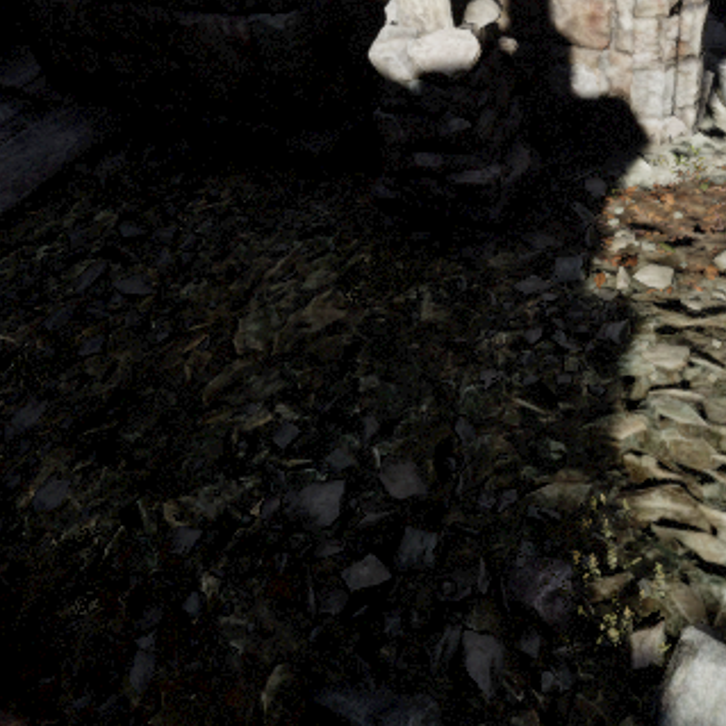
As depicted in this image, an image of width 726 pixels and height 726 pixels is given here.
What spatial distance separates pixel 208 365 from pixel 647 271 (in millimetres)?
2216

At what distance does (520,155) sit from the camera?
3.87 m

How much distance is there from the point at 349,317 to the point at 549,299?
39.5 inches

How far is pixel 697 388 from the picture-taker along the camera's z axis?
2.98 meters

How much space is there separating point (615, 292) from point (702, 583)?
4.87 feet

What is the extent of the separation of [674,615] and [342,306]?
2.07 meters

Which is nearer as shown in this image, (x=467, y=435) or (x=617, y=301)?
(x=467, y=435)

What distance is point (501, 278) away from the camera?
3.72 metres

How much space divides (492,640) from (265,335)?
74.3 inches

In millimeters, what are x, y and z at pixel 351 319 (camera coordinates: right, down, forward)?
(-57, -248, 3724)

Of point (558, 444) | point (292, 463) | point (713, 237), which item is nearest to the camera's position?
point (558, 444)

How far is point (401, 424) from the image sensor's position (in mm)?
3177

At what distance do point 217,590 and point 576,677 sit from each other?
130 cm

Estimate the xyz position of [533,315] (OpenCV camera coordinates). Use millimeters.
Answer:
(820, -253, 3487)

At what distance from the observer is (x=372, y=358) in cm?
349

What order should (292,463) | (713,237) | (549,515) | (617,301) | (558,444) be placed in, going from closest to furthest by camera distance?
(549,515) < (558,444) < (292,463) < (617,301) < (713,237)

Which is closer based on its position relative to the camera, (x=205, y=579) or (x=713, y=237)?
(x=205, y=579)

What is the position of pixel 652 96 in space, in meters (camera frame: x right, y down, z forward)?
(1.81, -1.68, 4.30)

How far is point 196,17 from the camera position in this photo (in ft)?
14.7

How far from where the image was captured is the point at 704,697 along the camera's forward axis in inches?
86.3

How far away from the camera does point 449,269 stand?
385 centimetres

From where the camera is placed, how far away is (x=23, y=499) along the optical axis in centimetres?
346
